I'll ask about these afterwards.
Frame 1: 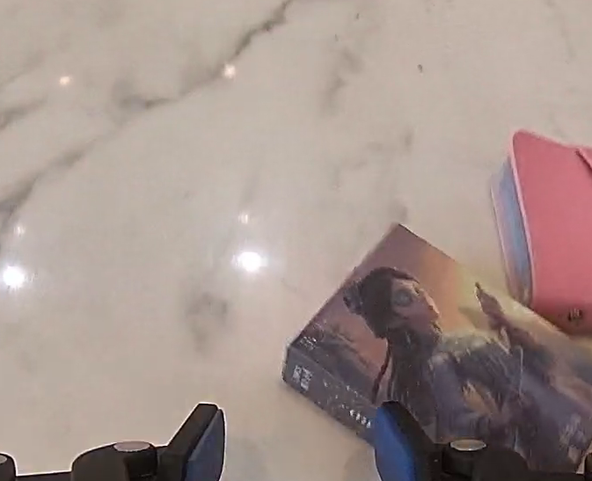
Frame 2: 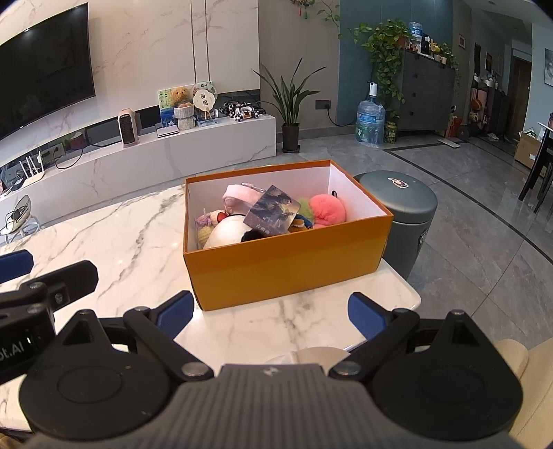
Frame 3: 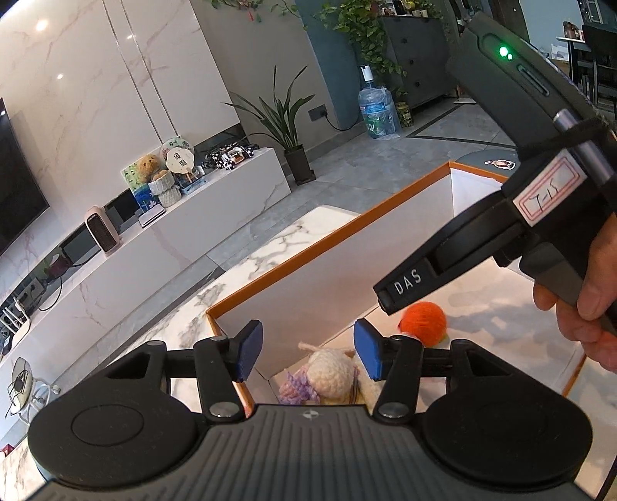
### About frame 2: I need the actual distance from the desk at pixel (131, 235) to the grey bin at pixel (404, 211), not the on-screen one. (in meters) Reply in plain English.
Taking depth into account, the desk at pixel (131, 235) and the grey bin at pixel (404, 211) are 0.653 meters apart.

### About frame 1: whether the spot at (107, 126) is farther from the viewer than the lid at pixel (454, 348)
Yep.

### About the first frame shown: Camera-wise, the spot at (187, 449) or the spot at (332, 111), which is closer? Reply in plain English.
Checking the spot at (187, 449) against the spot at (332, 111), the one with less depth is the spot at (187, 449).

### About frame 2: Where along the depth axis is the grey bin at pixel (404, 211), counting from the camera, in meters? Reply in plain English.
Along the camera's viewing axis, the grey bin at pixel (404, 211) is 0.593 meters out.

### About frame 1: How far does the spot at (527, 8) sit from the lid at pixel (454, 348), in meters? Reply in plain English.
The 3D distance between the lid at pixel (454, 348) and the spot at (527, 8) comes to 0.250 meters.

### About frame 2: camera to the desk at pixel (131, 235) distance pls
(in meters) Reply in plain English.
The depth at the desk at pixel (131, 235) is 0.511 meters.

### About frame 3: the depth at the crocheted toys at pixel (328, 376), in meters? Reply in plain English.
In camera coordinates, the crocheted toys at pixel (328, 376) have a depth of 0.170 meters.

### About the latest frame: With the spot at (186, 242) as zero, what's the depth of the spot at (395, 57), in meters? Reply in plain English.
The spot at (395, 57) sits deeper in the scene than the spot at (186, 242), by 0.437 meters.

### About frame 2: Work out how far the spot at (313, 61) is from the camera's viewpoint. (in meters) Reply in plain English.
The spot at (313, 61) lies at roughly 1.811 meters from the camera.

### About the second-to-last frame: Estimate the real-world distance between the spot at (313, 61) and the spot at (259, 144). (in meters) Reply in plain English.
The spot at (259, 144) lies at a distance from the spot at (313, 61) of about 0.925 meters.

